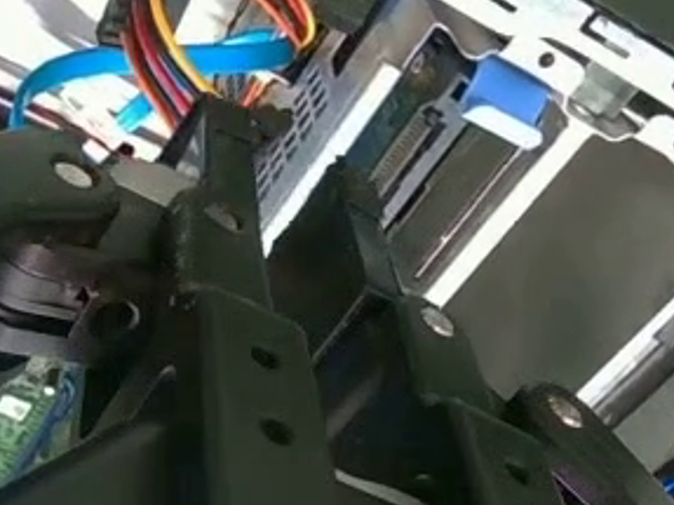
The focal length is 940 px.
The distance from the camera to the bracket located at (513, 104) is 0.190 m.
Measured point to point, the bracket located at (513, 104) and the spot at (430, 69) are 0.020 m apart.
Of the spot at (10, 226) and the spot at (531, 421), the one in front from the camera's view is the spot at (10, 226).
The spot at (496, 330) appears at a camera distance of 0.298 m.
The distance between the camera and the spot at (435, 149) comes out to 0.199 m.
